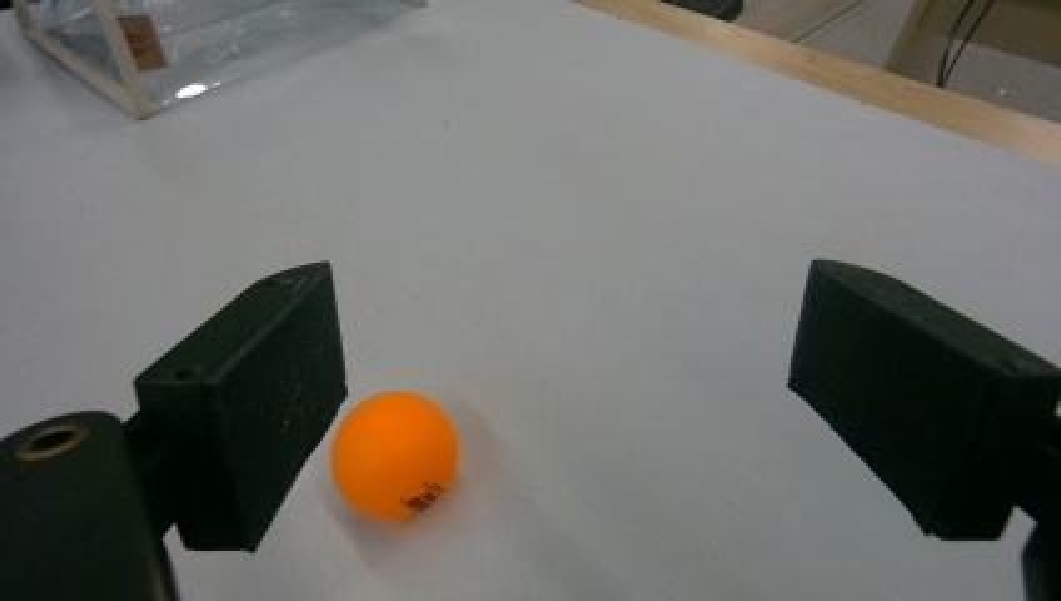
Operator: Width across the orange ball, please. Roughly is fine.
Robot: Looks like 38 millimetres.
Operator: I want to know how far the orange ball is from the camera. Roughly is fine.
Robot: Its depth is about 164 millimetres.
